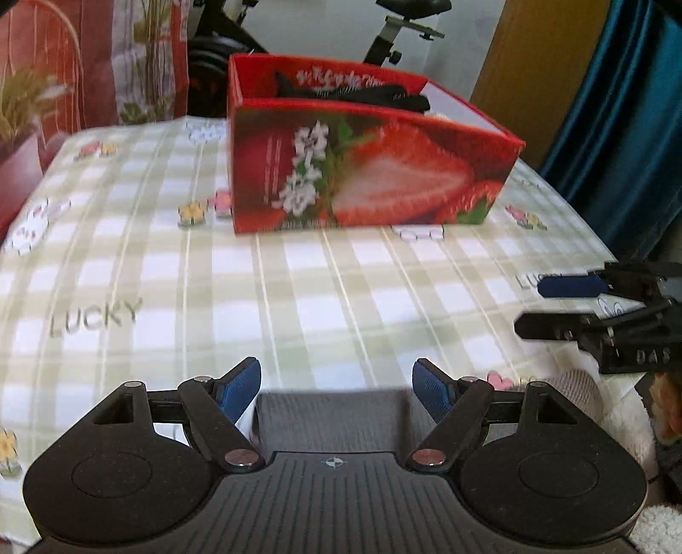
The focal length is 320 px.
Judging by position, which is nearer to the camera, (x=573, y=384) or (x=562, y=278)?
(x=562, y=278)

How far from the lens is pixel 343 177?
0.267 meters

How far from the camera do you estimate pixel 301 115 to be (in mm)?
211

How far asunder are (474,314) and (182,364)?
0.252 metres

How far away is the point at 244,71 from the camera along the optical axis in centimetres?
33.8

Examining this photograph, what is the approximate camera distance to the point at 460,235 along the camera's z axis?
0.356 metres

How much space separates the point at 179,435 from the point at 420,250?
276mm

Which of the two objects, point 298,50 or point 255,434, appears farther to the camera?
point 298,50

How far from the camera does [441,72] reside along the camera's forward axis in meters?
0.958

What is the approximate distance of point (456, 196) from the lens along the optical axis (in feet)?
1.065

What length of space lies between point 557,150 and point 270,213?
93.6 centimetres

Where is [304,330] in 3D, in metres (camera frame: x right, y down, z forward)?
(-0.022, 0.032, 0.237)

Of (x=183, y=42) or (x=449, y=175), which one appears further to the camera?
(x=183, y=42)

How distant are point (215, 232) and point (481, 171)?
28.3 cm

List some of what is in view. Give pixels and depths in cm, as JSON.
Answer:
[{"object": "checked tablecloth", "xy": [299, 298], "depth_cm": 25.5}]

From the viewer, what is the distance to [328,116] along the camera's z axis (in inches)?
8.58

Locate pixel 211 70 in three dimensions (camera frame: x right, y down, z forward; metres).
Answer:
(-0.419, -0.740, 0.838)

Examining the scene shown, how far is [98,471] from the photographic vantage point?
0.044 meters
